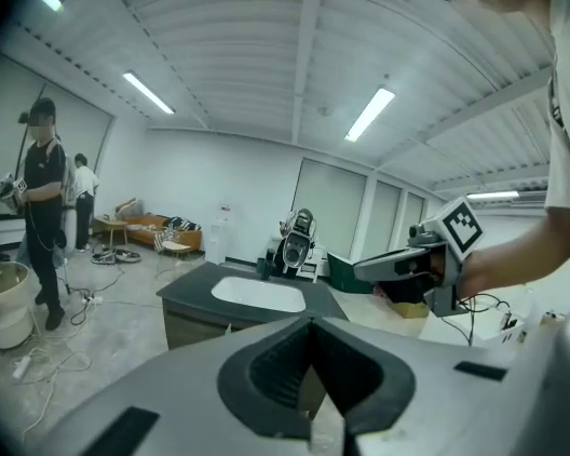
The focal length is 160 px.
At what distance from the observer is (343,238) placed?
3539mm

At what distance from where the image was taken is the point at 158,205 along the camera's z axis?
3.450 metres

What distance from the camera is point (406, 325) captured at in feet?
5.795

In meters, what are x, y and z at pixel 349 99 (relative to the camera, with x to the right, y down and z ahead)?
(0.812, -1.763, 1.781)

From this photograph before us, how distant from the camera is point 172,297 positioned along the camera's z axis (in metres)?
0.554

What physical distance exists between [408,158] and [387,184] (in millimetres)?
937

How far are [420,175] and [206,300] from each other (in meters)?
4.514

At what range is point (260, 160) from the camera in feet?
11.181

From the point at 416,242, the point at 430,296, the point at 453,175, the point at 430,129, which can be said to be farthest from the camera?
the point at 453,175

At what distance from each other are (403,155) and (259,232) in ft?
10.541

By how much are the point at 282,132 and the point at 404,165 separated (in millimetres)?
2767

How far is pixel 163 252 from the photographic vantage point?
2.951m

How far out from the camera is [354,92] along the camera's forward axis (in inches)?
63.42

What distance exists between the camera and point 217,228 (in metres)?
3.050

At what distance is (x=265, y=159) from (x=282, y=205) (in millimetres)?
1081

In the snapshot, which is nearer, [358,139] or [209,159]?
[358,139]

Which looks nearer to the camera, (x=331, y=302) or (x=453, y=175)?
(x=331, y=302)

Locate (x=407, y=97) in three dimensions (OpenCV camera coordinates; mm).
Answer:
(1401, -1608, 1317)

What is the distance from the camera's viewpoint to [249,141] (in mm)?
3376

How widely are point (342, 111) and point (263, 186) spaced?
2.075 meters

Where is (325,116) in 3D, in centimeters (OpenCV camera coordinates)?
(48.5, -146.5, 184.3)

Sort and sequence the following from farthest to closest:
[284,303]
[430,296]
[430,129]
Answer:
[430,129] → [284,303] → [430,296]

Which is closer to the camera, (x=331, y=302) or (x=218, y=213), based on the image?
(x=331, y=302)
